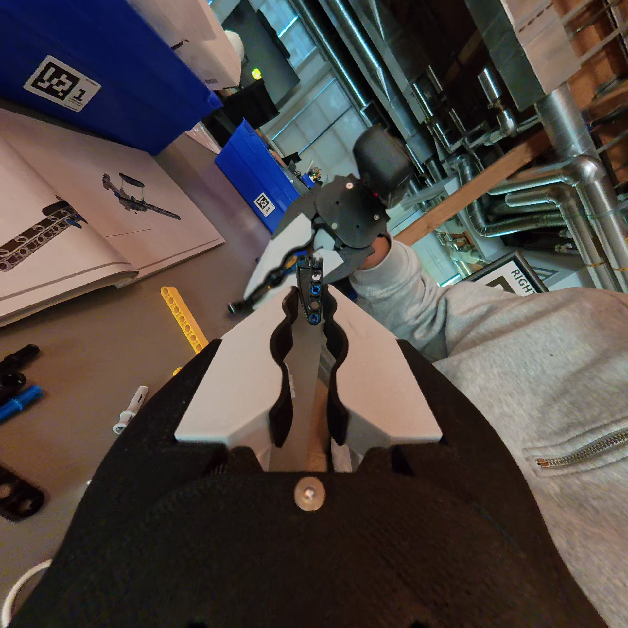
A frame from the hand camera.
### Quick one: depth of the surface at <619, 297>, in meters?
0.294 m or so.

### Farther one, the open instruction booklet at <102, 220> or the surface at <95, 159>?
The surface at <95, 159> is the farther one.

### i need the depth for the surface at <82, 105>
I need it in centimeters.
20.8 cm from the camera.

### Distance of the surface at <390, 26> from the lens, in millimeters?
3656 mm or so.

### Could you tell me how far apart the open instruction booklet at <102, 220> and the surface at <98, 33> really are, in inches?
Approximately 4.6 in.

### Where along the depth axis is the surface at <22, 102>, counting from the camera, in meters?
Roughly 0.182 m.

